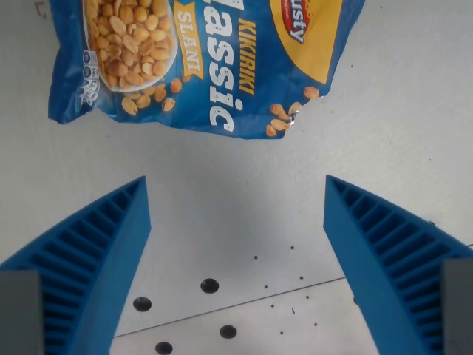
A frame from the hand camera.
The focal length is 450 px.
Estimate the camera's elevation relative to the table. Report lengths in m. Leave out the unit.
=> 0.356
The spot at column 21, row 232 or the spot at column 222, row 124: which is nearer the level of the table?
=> spot at column 21, row 232
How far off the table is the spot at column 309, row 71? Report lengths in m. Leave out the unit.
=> 0.036
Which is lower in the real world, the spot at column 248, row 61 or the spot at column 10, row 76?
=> spot at column 10, row 76
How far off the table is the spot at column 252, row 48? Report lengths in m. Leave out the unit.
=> 0.022
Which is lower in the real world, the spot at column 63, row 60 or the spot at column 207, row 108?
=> spot at column 207, row 108
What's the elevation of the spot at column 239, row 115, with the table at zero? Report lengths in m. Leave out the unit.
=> 0.024
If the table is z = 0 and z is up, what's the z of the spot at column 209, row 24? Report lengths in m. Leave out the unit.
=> 0.017
